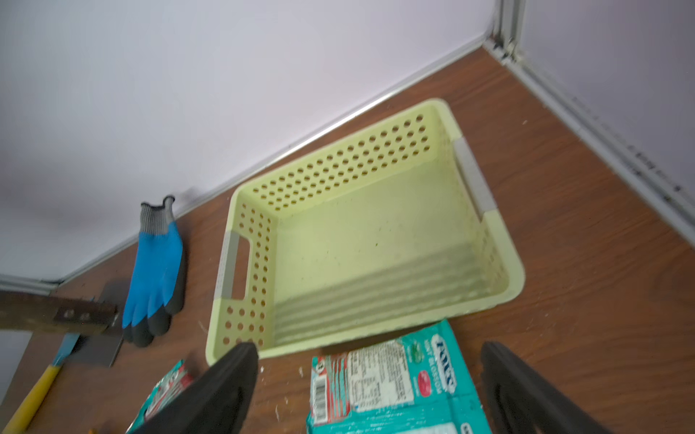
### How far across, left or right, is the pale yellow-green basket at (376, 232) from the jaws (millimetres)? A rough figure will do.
It's 24 mm to the right.

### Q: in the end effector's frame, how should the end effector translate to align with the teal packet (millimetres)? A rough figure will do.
It needs 34 mm to the right and 138 mm down.

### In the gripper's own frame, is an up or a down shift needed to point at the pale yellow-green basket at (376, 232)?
For pointing at the pale yellow-green basket at (376, 232), the required vertical shift in the gripper's own frame is down.

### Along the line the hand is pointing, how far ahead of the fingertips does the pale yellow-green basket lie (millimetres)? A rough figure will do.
Around 223 mm to go.

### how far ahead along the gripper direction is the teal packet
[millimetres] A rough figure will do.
It's 78 mm.

